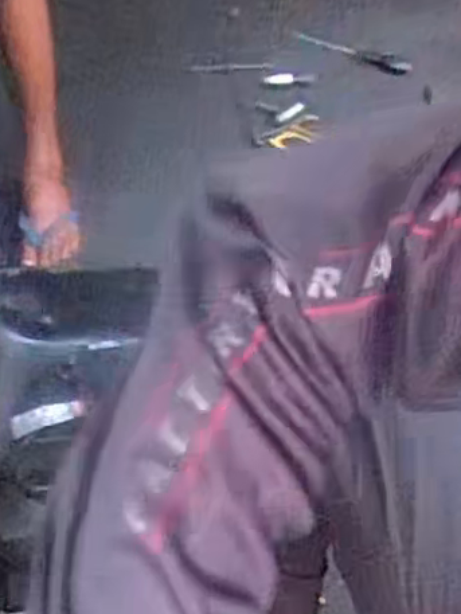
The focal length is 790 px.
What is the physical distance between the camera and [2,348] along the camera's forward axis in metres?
1.07

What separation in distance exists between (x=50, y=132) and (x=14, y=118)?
0.07 m

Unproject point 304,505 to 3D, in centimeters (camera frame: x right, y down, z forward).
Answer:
(2.6, 6.9, 26.9)

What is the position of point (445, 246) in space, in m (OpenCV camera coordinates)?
(0.068, -0.018, 0.262)

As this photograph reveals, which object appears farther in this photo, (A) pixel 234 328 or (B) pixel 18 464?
(B) pixel 18 464

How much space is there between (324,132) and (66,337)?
804 millimetres

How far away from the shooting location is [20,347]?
3.568 feet

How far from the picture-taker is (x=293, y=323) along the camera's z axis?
0.27 metres

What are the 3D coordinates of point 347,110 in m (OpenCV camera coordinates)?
(0.256, -0.428, 1.852)

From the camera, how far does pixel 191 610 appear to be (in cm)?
24.8

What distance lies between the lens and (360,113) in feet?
6.17

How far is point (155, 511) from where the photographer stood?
0.25 m

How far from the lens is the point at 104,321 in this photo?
113.9 cm

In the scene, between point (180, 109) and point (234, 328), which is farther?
point (180, 109)

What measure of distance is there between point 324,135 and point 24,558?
3.745 ft

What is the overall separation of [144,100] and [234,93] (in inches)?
12.48

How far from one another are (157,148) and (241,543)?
130.0cm

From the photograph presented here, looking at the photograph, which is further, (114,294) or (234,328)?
(114,294)

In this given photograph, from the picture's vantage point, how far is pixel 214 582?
253mm

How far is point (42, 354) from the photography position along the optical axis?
109.7 centimetres

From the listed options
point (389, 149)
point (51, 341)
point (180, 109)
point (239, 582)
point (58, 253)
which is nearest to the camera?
point (239, 582)

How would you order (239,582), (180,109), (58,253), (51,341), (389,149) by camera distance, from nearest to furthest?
(239,582) < (51,341) < (58,253) < (180,109) < (389,149)

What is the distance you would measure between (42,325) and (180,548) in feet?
2.91
